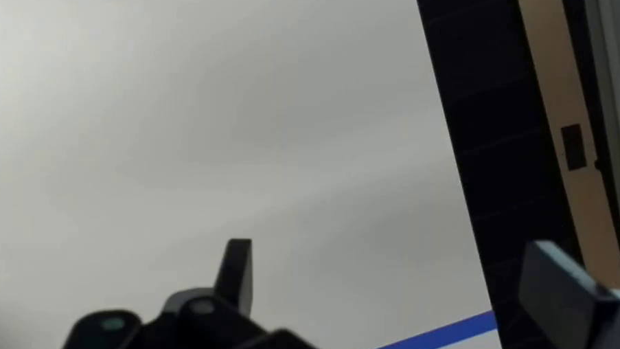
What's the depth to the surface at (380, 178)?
around 50.5 centimeters
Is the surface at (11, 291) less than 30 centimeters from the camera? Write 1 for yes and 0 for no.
0
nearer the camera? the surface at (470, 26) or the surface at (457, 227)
the surface at (457, 227)
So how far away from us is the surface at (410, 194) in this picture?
around 51.2 centimeters
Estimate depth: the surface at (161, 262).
around 49.4 centimeters
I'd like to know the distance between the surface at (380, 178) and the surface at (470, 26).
around 94.0 centimeters
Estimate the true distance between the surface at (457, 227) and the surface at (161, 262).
around 30.5 centimeters
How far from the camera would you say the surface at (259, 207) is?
around 49.6 centimeters
